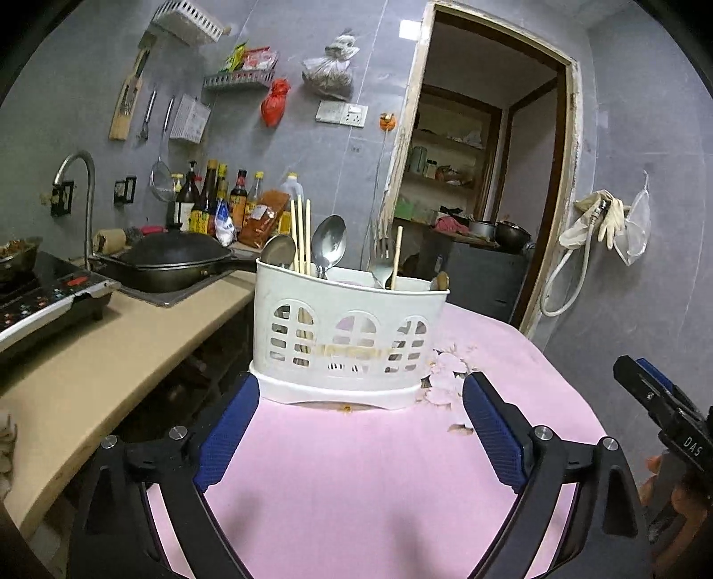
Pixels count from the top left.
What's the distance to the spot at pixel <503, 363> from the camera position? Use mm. The depth is 406 mm.
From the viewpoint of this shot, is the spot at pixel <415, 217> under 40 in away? No.
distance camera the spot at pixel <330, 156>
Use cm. I'd estimate 84.9 cm.
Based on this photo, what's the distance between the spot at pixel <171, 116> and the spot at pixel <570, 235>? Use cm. Close to 146.8 cm.
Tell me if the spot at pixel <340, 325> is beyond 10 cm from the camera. Yes.
